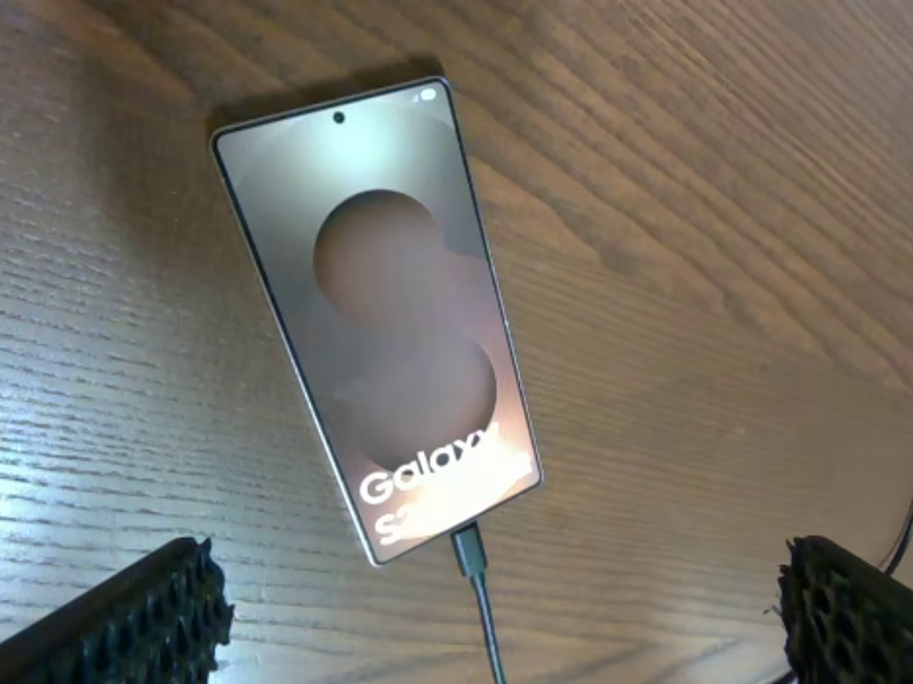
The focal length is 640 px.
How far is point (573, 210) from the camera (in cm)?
25.4
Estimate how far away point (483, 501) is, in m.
0.254
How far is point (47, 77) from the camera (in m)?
0.164
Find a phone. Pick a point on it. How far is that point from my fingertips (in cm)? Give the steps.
Where the fingertips would meet: pixel (493, 577), depth ≈ 9.5 cm
Phone: pixel (345, 169), depth ≈ 19.7 cm
Forward = object depth - fingertip depth = 19.7 - 9.5 = 10.2 cm
Right of the fingertips ≈ -4.7 cm
Down from the fingertips ≈ -9.1 cm
Total distance = √(forward² + right² + down²) = √(10.2² + (-4.7)² + (-9.1)²) = 14.5 cm
